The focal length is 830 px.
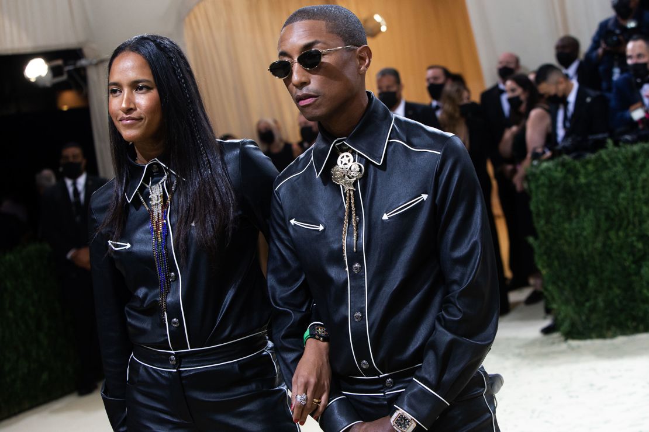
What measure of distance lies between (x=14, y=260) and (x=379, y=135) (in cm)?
536

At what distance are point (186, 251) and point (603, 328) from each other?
429 cm

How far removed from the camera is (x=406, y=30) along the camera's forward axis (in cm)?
1138

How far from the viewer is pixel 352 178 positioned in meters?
2.03

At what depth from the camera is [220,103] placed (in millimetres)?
9148

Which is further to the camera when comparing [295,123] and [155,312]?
[295,123]

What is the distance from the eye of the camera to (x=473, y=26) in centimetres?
930

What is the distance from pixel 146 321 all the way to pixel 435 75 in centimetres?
617

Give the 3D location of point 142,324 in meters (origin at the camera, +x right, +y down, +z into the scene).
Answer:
(-0.53, 0.32, 2.44)

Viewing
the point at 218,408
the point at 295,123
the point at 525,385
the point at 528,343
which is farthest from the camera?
the point at 295,123

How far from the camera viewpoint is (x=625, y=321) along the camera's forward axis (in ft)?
19.1

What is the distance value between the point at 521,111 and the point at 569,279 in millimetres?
2151

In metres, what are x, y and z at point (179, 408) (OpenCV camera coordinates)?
(-0.41, 0.54, 2.36)

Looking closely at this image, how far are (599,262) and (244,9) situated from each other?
16.7ft

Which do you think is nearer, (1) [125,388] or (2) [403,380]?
(2) [403,380]

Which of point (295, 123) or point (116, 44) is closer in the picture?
point (116, 44)

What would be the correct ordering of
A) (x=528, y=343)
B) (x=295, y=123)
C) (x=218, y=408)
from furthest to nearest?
1. (x=295, y=123)
2. (x=528, y=343)
3. (x=218, y=408)

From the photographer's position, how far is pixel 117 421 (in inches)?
100

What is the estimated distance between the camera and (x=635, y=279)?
5684 mm

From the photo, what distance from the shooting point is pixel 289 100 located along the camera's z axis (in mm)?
9211

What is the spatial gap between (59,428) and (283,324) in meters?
4.62

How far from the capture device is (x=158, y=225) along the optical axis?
2.43 metres

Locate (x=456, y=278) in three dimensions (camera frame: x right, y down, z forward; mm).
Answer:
(304, 145, 1923)
